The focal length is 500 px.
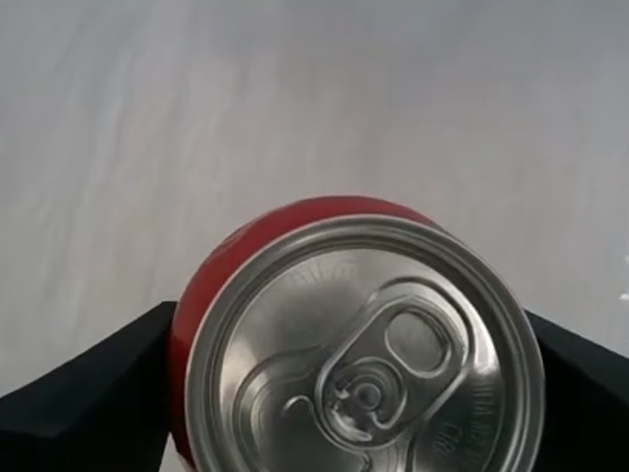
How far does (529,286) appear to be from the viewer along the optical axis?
8.14 inches

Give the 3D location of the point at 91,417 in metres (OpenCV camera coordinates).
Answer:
(-0.029, 0.024, 0.063)

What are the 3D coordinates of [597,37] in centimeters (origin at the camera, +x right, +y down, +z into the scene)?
(11.6, -8.2, 21.8)

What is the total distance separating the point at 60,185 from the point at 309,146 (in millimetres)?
100

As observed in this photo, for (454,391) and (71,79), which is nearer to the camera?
(454,391)

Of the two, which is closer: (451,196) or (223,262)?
(223,262)

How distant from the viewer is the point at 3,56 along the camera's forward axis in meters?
0.19

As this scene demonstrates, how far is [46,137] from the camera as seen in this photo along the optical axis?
188mm

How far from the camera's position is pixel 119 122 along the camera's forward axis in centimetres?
19.2

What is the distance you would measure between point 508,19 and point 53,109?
18.9cm

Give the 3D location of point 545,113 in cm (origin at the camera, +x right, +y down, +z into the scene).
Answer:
(9.3, -5.0, 21.3)

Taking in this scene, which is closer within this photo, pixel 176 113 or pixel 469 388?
pixel 469 388

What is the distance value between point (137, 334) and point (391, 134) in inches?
5.76

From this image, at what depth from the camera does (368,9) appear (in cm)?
20.7

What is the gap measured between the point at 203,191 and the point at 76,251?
0.181ft

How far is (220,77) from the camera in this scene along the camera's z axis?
7.80 inches

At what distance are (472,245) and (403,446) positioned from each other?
0.459 feet

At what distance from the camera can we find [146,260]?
190 millimetres

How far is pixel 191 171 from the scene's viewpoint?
194 mm

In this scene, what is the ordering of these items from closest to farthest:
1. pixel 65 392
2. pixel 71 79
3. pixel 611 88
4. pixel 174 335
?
pixel 65 392 < pixel 174 335 < pixel 71 79 < pixel 611 88

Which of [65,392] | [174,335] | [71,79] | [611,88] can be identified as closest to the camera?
[65,392]

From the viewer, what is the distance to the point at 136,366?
0.249 feet

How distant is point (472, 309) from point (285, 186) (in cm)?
12.8
